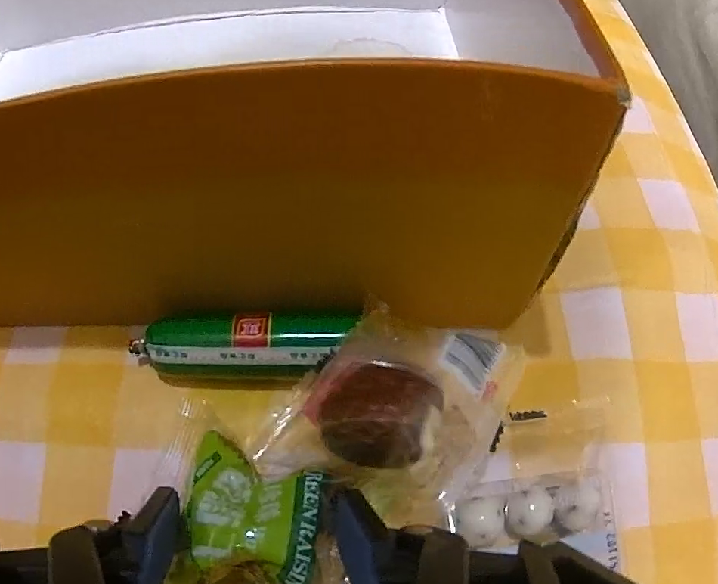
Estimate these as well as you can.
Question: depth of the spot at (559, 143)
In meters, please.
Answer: 0.127 m

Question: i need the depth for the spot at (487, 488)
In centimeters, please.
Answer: 16.9 cm

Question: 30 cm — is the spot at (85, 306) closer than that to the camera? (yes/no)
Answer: yes

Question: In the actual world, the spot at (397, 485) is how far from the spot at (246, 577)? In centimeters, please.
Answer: 5.0 cm

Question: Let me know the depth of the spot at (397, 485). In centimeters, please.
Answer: 15.5 cm

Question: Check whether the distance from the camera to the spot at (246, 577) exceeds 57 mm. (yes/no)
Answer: yes

